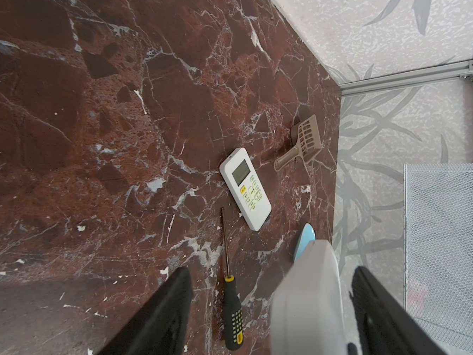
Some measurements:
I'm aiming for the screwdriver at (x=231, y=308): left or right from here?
left
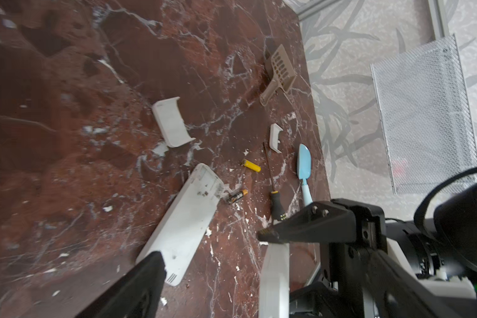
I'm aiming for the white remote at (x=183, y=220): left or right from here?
left
